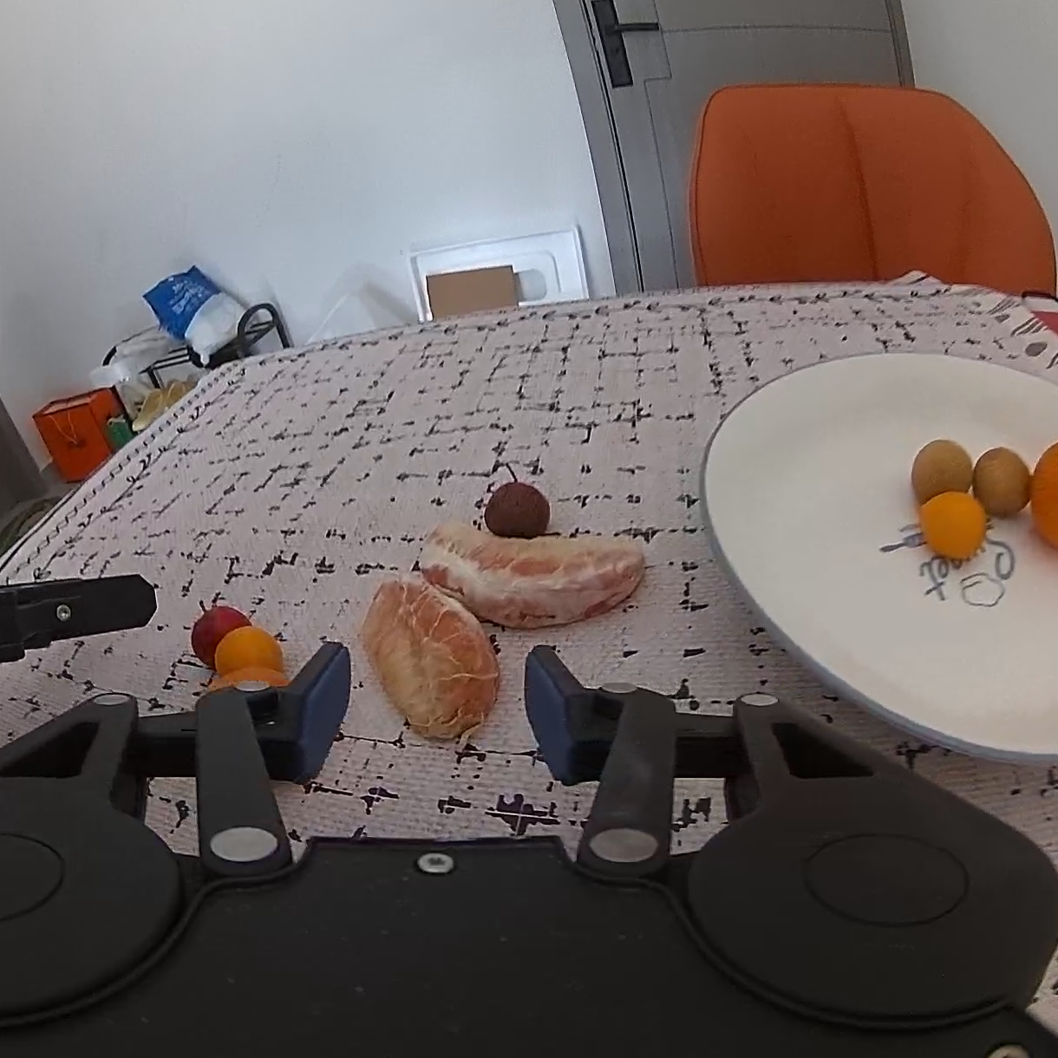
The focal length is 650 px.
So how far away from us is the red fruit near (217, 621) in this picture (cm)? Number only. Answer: 23.8
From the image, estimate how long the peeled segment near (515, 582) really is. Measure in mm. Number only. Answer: 80
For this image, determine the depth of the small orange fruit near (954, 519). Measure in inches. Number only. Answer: 6.7
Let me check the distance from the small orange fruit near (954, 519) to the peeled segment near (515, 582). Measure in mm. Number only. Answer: 160
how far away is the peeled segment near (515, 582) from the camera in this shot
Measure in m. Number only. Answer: 0.218
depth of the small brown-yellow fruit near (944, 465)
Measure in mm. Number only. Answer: 186
